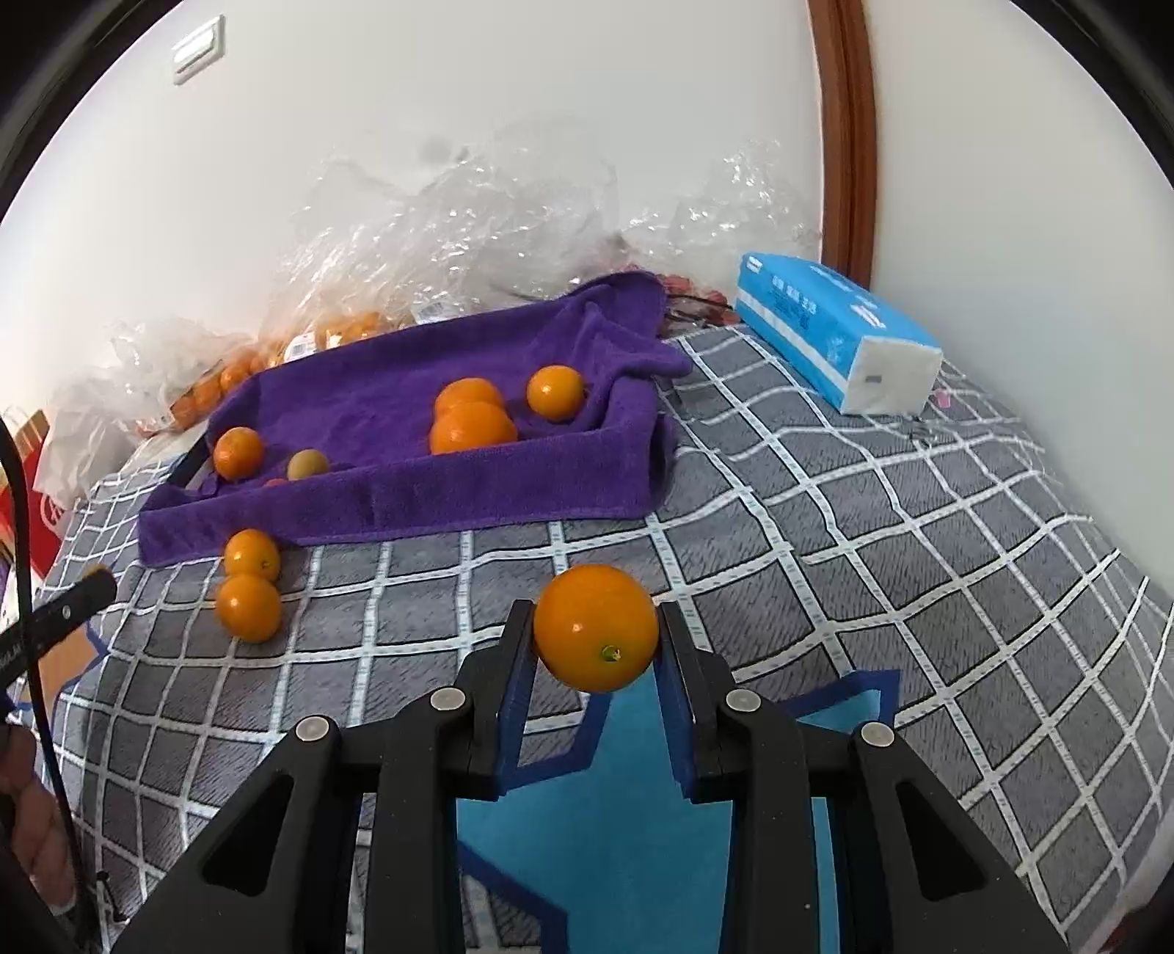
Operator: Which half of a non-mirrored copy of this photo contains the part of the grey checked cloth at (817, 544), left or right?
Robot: right
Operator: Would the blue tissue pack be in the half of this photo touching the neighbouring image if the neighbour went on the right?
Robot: yes
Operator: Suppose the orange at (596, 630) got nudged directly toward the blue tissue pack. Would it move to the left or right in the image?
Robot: right
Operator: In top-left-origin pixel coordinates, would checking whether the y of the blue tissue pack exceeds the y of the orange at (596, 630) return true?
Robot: no
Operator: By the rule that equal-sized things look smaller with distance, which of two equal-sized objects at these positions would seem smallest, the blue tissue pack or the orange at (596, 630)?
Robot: the blue tissue pack
